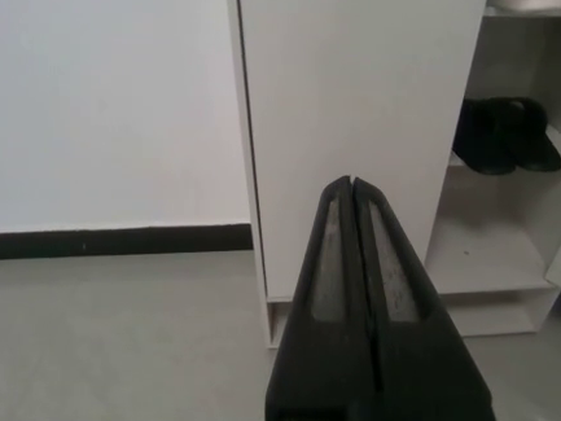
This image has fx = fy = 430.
> Which one is closer up, point [469, 18] or point [149, 34]? Format: JSON
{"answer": "point [469, 18]"}
> Could you figure out which of the black slippers at [507, 135] and point [445, 194] is farther away? Format: JSON
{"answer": "point [445, 194]"}
> Depth to point [201, 207], please. I need it in centimeters. Format: JSON
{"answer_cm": 85.8}
> is point [325, 31] closer than 90 cm to the camera
Format: JSON
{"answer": true}
> How far is point [340, 57] from the black slippers at [507, 135]? I need it in centimeters. Format: JSON
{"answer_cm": 33.7}
> Out of point [65, 219] and point [340, 57], which is closer in? Format: JSON
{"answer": "point [340, 57]"}
